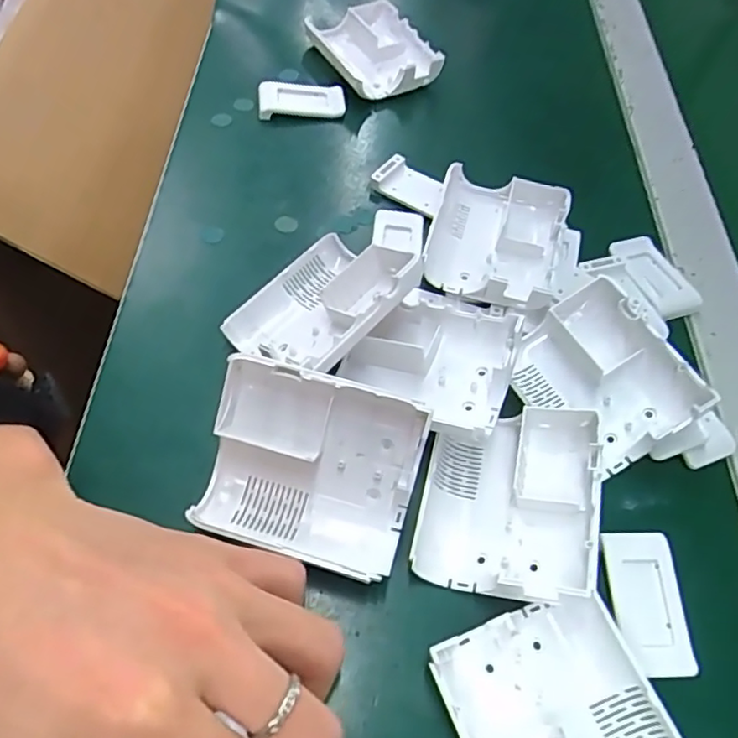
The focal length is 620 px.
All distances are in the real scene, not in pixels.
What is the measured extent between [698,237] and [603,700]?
0.639 m

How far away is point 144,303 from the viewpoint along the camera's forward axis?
1.015 ft

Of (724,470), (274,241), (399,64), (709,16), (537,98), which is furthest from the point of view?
(709,16)

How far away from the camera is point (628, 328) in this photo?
0.298 meters

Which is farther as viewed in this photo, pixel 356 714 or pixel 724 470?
pixel 724 470

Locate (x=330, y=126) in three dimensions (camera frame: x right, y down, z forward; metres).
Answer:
(-0.026, -0.161, 0.412)

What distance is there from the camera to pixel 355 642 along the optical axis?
0.237m

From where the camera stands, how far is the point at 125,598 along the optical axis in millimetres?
170

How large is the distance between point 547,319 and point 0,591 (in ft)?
0.818

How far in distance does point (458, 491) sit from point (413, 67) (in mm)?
290

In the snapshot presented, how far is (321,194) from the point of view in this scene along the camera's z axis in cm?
37.2

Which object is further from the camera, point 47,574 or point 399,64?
point 399,64

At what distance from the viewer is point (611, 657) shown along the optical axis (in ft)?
0.758

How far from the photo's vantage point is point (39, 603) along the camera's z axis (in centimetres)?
16.2

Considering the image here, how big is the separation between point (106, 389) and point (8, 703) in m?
0.158

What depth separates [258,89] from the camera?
1.335 feet

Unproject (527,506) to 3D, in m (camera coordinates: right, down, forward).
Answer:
(0.066, 0.058, 0.260)

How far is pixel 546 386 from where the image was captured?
1.004 ft

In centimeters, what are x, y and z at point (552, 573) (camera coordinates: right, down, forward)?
(7.1, 8.0, 24.2)

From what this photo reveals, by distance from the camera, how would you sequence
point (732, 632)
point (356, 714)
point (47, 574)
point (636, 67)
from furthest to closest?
1. point (636, 67)
2. point (732, 632)
3. point (356, 714)
4. point (47, 574)

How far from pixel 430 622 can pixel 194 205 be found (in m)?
0.254

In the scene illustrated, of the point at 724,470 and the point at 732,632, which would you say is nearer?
the point at 732,632

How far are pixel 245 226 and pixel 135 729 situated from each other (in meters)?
0.264
